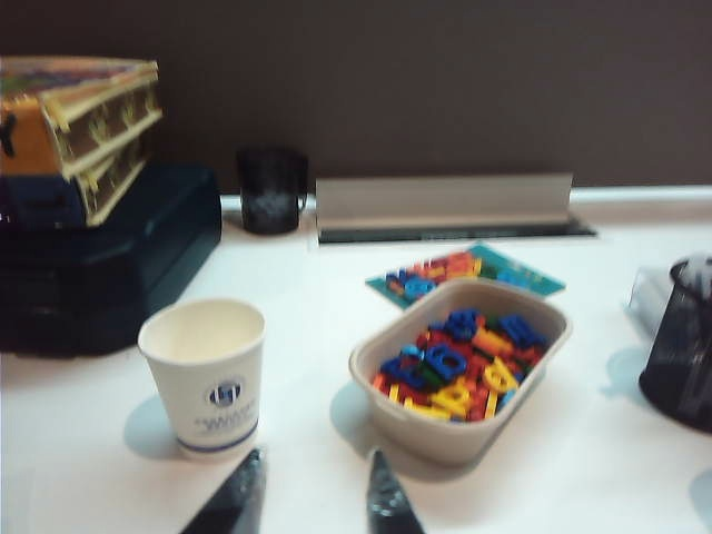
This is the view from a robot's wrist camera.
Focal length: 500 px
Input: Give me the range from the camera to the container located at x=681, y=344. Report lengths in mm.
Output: roughly 361 mm
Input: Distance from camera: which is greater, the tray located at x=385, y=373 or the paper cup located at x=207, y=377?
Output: the tray
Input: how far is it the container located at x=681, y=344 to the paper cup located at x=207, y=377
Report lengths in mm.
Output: roughly 323 mm
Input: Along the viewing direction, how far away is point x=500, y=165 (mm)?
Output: roughly 739 mm
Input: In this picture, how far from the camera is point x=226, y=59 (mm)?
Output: roughly 626 mm
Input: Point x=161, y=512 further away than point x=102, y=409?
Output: no
